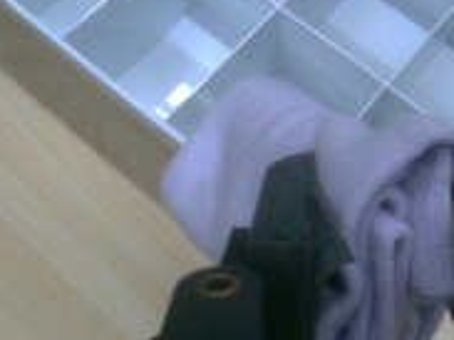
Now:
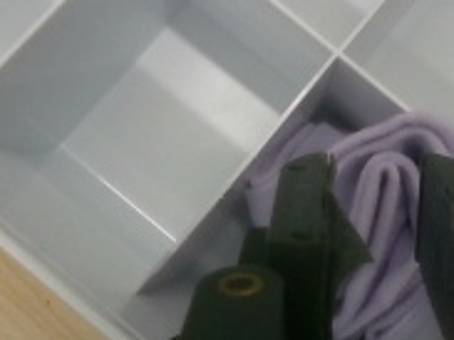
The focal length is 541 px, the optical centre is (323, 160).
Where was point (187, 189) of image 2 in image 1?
hidden
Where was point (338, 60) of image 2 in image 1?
[387, 89]
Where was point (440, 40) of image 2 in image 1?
[446, 89]
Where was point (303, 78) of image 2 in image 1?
[359, 108]
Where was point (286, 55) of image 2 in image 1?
[350, 92]
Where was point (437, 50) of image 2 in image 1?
[444, 96]
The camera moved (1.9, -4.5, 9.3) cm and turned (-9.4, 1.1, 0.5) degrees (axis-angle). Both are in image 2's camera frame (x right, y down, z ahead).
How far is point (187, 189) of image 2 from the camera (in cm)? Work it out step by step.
In image 1: hidden, so can't triangulate
Estimated depth ≈ 18.3 cm
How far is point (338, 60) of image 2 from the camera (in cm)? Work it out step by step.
In image 1: (387, 89)
Lens distortion: small
With the camera's turn undone = (387, 89) rotated by (9.4, -1.1, -0.5) degrees = (378, -4)
Shift in y = -4 − 60 = -64 px
Pixels from centre = -4 − 160 = -164 px
Depth = (focal length × move down − pixels from centre × move ahead) / shift = (541 × (-4.5) − (-164) × 9.3) / (-64) = (-2434.5 − (-1525.2)) / (-64) = -909.3 / (-64) = 14.2 cm
